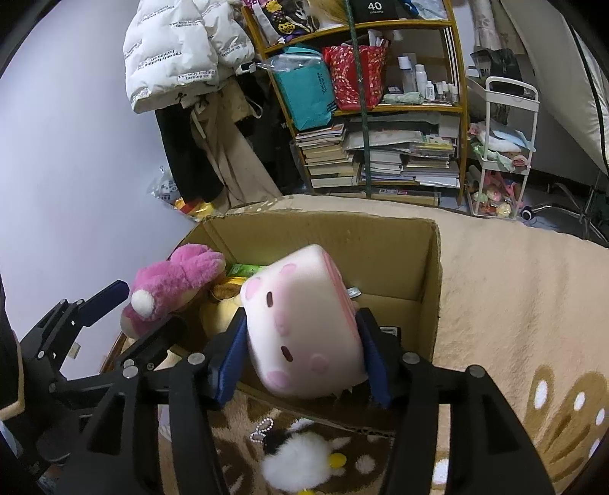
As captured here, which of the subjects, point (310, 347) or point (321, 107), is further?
point (321, 107)

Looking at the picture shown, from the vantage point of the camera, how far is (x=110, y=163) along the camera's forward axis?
2.354ft

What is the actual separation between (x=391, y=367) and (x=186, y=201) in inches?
41.44

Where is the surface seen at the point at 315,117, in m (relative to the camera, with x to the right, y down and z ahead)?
(0.044, -0.499, 0.766)

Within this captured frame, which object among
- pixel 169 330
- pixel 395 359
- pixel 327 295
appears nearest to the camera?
pixel 395 359

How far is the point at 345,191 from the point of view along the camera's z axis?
3.308ft

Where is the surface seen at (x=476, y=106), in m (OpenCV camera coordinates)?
(0.622, -0.527, 0.542)

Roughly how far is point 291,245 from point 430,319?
15.1 cm

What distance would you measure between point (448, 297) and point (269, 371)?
0.706 feet

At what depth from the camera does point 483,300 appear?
200 millimetres

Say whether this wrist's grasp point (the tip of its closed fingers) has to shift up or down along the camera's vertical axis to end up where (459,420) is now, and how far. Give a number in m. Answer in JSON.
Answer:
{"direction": "down", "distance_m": 0.017}

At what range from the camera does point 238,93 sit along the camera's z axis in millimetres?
769

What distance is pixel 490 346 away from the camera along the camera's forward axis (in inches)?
6.52

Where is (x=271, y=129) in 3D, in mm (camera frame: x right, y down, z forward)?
(-144, -559, 954)

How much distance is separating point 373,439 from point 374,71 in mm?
912

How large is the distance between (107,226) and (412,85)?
137.7 cm

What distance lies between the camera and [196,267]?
185 mm

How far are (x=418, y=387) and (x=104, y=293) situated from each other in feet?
0.702

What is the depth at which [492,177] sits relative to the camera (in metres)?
0.739

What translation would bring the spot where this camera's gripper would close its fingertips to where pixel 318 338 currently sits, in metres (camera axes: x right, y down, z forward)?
(0.005, 0.000, -0.034)

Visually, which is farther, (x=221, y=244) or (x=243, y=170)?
(x=243, y=170)

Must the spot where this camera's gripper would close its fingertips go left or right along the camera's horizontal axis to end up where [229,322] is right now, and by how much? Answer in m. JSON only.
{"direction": "left", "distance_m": 0.069}

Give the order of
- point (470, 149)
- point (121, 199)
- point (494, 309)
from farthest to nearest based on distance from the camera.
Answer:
point (121, 199), point (470, 149), point (494, 309)

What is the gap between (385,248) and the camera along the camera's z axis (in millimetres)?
189

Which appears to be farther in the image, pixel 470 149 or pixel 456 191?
pixel 456 191

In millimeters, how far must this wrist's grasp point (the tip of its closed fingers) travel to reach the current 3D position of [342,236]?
93

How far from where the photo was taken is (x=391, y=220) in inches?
6.62
